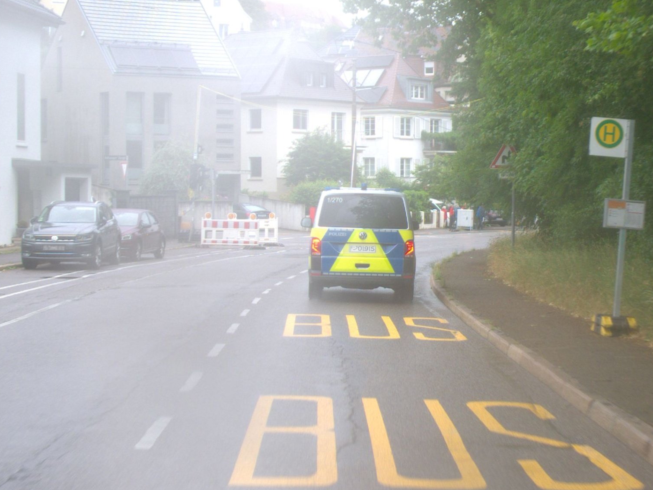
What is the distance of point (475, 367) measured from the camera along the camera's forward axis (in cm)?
1508

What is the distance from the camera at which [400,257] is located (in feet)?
80.9

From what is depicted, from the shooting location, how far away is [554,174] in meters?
25.9

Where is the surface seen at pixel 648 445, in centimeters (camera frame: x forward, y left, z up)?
(954, -208, -129)

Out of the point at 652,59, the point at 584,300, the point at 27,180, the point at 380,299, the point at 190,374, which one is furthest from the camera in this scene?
the point at 27,180

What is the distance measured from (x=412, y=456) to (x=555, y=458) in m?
0.94

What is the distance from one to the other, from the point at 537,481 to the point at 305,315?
42.5 feet

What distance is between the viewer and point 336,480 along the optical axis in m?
8.64

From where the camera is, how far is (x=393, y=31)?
1569 inches

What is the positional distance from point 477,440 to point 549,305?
1270 centimetres

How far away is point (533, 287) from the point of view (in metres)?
27.8

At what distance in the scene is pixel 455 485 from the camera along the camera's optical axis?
8490mm

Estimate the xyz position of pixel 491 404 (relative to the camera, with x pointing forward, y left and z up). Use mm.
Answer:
(12180, -1354, -1299)

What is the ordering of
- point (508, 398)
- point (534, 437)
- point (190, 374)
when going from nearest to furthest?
point (534, 437) → point (508, 398) → point (190, 374)

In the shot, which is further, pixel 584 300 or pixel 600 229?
pixel 600 229

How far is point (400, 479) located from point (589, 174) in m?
17.5

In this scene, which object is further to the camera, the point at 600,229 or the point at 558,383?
the point at 600,229

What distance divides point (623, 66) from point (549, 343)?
16.6 feet

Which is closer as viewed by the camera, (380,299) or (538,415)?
(538,415)

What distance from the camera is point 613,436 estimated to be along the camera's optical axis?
10.4 m

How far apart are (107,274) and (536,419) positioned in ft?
72.8

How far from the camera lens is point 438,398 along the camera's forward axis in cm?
1259

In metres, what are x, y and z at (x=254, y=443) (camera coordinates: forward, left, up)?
(9.97, 0.49, -1.32)
